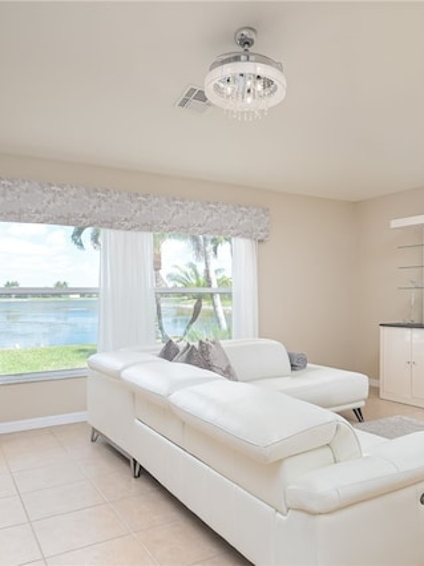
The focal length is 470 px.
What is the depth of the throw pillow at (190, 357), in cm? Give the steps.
Edges: (172, 359), (208, 368)
Actual span ~ 28.7 cm
Span in the image = sqrt((208 - 172)**2 + (368 - 359)**2) = 37 px
Distance from the camera = focal length * actual span / span in the image = 470 * 28.7 / 37 = 364.6 cm
